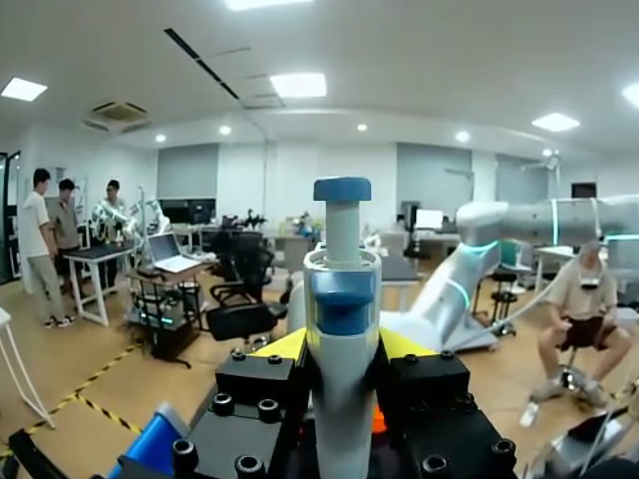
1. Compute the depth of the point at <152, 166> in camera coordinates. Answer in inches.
I'd say 214.5 inches.
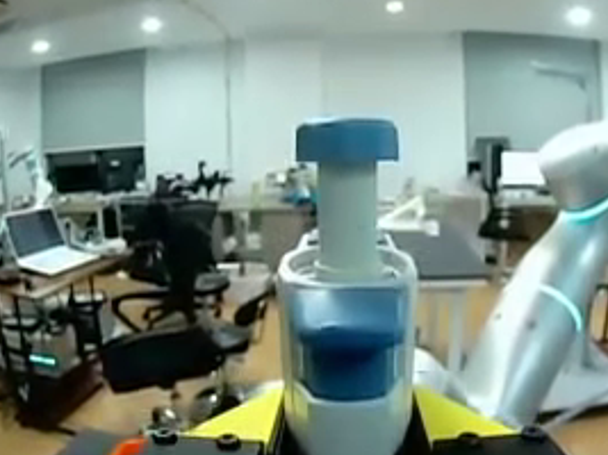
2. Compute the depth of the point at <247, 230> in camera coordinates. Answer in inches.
I'd say 167.3 inches.
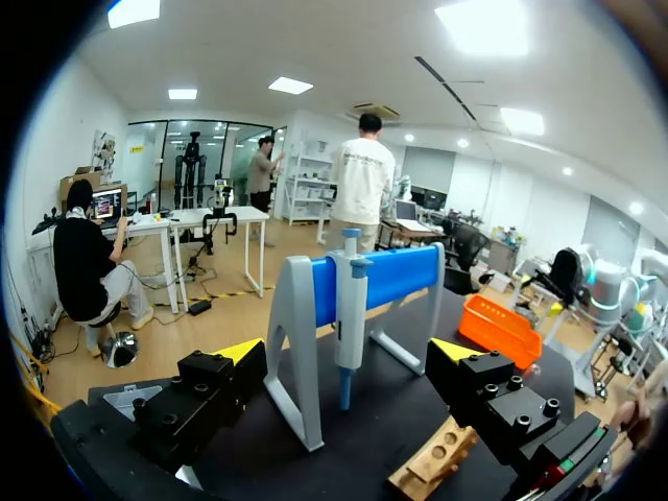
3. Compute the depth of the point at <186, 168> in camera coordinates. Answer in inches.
I'd say 81.0 inches.
